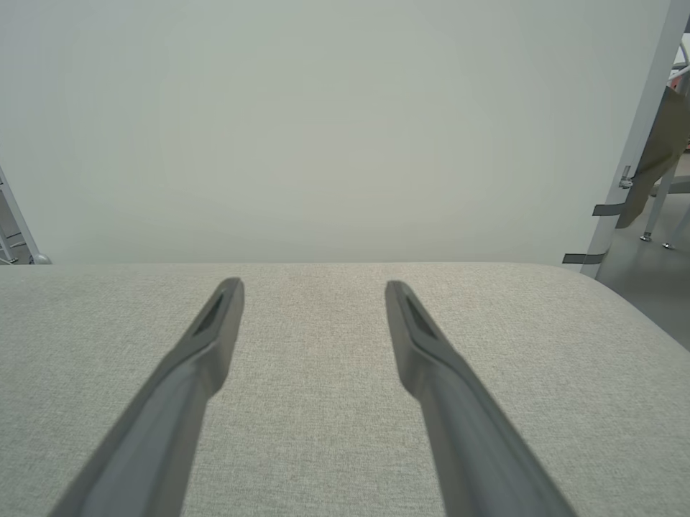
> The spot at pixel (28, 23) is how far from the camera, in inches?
Depth: 20.4 in.
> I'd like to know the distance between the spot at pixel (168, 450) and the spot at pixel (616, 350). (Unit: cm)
It comes to 41.3 cm.
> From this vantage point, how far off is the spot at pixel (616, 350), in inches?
Somewhere near 13.9 in.
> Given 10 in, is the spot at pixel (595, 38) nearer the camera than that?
no
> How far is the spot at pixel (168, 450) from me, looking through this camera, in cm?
5.7 cm, roughly.
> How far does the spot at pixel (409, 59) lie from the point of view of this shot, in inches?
The depth is 21.0 in.
